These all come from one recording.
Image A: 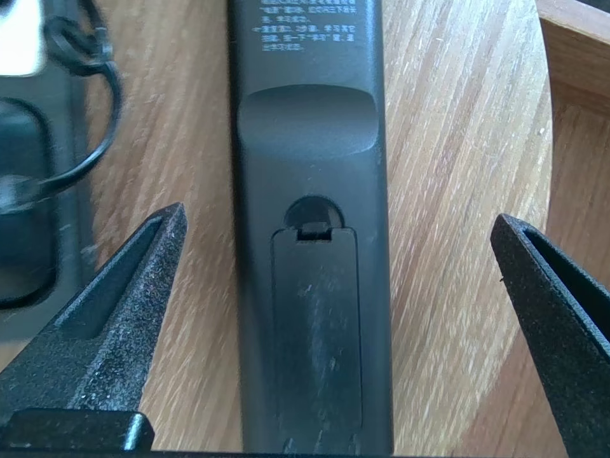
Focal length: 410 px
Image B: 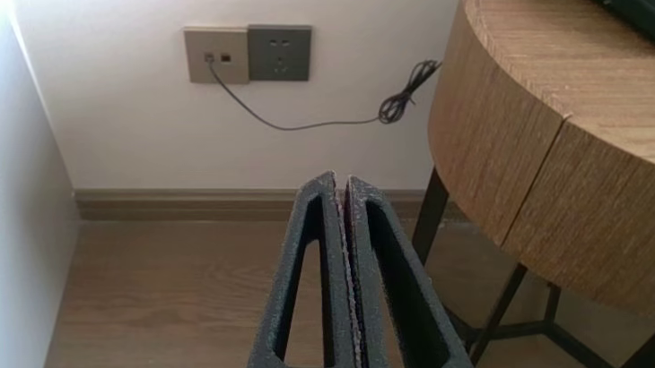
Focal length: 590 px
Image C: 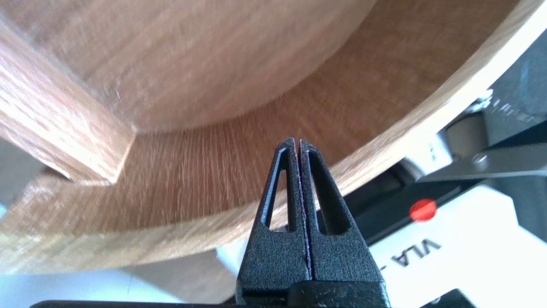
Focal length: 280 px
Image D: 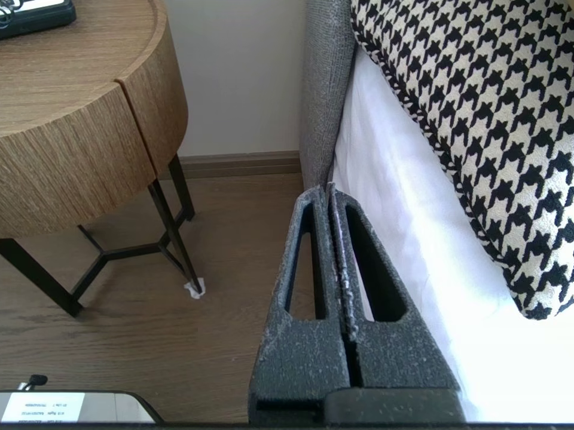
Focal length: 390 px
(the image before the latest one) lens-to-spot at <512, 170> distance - 20 cm
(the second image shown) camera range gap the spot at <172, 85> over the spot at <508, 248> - 34 cm
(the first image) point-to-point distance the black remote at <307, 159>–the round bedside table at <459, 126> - 7 cm
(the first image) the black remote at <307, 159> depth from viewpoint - 12 cm
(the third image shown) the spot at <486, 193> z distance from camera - 20 cm
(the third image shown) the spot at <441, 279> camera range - 18 cm
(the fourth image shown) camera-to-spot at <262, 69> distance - 91 cm
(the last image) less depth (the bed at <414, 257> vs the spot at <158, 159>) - The bed at <414, 257>
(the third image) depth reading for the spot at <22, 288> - 64 cm
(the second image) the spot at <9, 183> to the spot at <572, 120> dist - 69 cm
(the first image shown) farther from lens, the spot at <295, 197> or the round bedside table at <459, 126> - The round bedside table at <459, 126>
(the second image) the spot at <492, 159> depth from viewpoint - 50 cm
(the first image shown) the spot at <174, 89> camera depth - 15 cm
